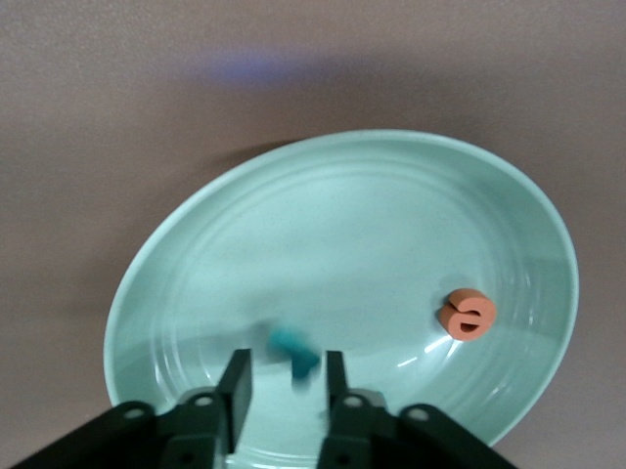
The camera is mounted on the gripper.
Prompt: Please tell me the depth of the green plate at (342, 225) as seen from the camera. [cm] A rough figure will do. Number only.
Response: 15

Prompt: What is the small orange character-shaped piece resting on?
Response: The pale green plate

Prompt: I need to know: is the blurred teal letter at (296, 353) over 10 cm from the camera? (Y/N)
Response: Y.

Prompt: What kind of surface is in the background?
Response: It is a plain, brownish-grey surface with a fine speckled texture.

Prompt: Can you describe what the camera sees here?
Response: A glossy pale green plate sits on a plain brownish surface, with a small orange piece shaped like a letter or number on its right side. A blurry teal piece is also over the plate, close to the two black gripper fingers reaching in from the bottom of the view.

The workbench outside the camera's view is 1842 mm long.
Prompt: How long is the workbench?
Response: 1842 mm

